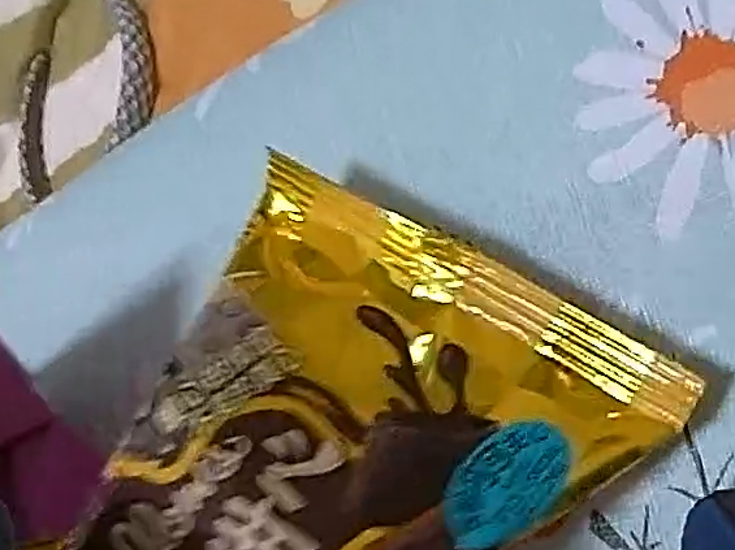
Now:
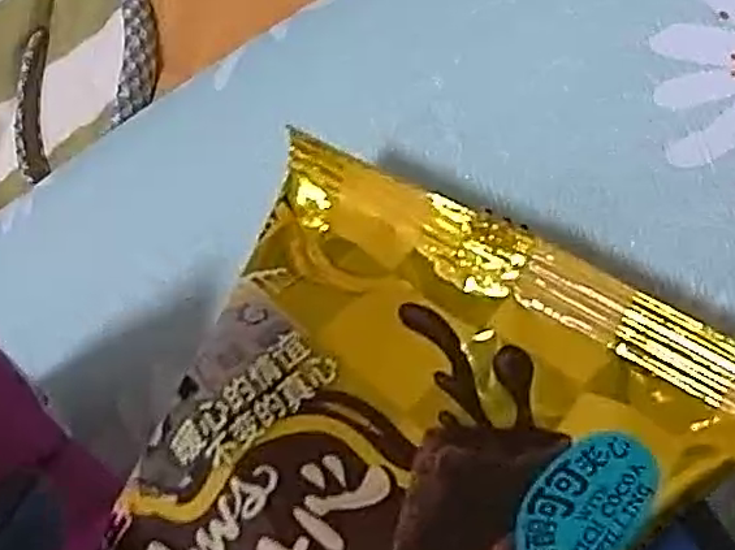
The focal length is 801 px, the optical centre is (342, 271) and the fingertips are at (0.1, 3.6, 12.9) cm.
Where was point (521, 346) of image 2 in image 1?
[460, 345]
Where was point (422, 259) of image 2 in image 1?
[378, 268]
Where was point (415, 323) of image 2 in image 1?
[370, 322]
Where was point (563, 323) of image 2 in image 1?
[498, 326]
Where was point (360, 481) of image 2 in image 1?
[318, 452]
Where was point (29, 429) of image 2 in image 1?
[23, 409]
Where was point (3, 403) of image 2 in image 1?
[0, 386]
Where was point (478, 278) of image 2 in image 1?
[426, 286]
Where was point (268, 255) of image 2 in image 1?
[245, 259]
